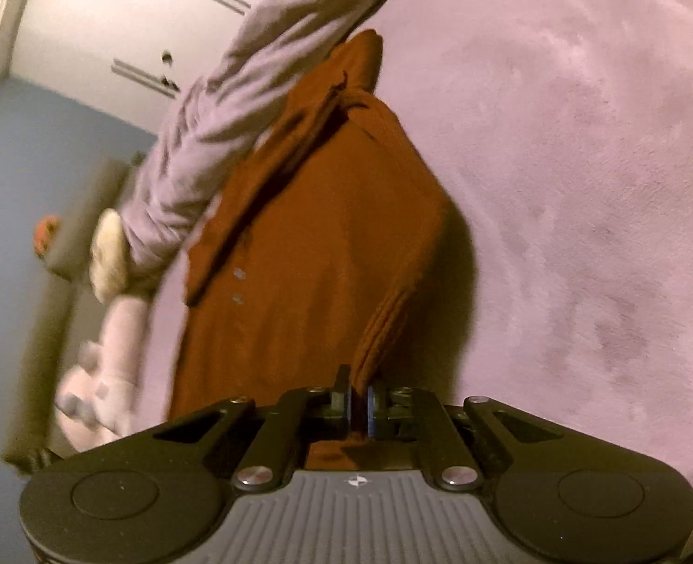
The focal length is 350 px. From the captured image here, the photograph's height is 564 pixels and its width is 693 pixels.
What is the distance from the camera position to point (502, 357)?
0.129 metres

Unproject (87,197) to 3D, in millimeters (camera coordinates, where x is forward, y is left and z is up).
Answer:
(1457, 1415, 473)

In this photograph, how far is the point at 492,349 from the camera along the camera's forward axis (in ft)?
0.439

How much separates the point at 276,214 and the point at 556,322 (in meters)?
0.287

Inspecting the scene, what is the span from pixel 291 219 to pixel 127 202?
1.825 metres

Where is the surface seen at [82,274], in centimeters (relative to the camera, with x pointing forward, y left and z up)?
(132.1, 128.7, 5.0)

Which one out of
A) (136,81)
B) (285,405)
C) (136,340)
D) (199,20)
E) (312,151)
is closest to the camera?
(285,405)

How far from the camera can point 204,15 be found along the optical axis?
158.9cm

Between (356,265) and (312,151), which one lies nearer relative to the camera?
(356,265)

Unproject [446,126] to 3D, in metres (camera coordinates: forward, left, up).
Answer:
(0.195, -0.061, 0.098)

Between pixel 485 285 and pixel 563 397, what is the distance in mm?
61

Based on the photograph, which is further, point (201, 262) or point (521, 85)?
point (201, 262)

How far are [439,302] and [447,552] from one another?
0.433 feet

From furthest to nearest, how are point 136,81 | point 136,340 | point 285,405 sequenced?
point 136,81, point 136,340, point 285,405

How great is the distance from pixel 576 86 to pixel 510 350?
0.444 feet

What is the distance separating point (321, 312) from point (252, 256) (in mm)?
160

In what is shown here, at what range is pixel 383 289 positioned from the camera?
0.607ft

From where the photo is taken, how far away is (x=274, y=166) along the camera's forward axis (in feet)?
1.173

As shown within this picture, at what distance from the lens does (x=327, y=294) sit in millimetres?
224

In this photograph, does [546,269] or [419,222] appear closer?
[546,269]

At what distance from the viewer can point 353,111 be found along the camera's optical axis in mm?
278

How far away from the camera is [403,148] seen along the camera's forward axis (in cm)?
20.7

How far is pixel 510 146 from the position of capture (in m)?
0.153
